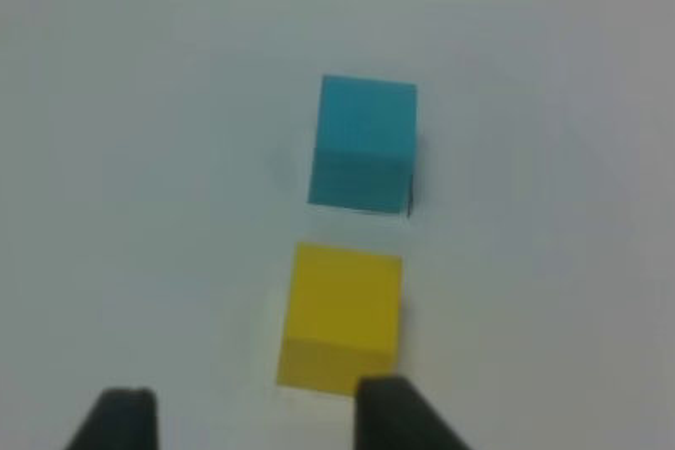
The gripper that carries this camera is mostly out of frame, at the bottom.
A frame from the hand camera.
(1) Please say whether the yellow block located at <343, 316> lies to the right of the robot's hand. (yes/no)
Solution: Yes
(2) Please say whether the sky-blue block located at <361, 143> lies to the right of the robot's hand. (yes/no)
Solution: Yes
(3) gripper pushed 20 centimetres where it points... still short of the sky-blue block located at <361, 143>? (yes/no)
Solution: Yes
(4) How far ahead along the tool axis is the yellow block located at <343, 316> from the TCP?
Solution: Approximately 21.9 centimetres
